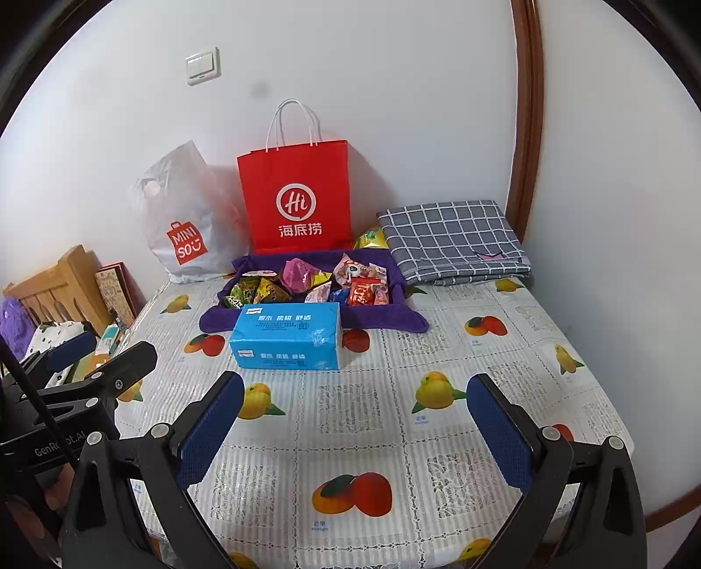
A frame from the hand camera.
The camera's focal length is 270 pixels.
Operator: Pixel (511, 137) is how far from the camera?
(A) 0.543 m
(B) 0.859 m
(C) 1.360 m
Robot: A
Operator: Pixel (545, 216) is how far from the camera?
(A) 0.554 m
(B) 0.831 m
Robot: A
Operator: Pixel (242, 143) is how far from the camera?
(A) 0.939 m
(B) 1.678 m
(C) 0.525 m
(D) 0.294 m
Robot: C
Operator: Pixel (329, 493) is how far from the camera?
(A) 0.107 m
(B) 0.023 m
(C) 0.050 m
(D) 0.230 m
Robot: D
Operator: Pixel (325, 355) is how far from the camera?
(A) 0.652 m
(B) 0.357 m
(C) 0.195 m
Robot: B
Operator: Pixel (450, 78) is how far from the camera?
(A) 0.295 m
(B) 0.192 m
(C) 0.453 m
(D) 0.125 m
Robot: C
